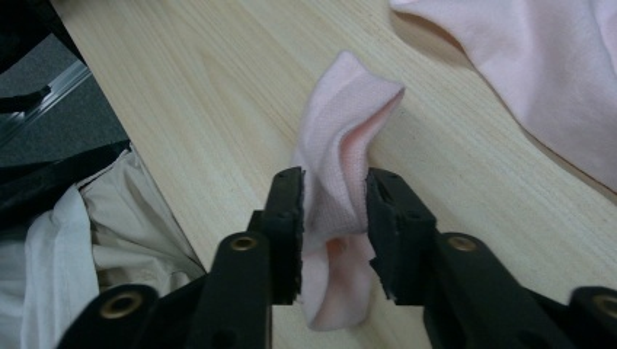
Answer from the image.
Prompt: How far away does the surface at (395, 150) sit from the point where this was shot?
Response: About 15 cm.

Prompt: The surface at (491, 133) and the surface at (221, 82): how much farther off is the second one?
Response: Roughly 4 cm farther from the camera.

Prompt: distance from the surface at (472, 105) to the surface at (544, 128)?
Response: I'd say 3 cm.

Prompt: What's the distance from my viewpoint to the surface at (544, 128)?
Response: The camera is 14 cm from the surface at (544, 128).

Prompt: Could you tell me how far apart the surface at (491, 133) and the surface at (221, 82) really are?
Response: My estimate is 14 cm.

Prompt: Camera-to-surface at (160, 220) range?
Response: 23 cm, roughly.

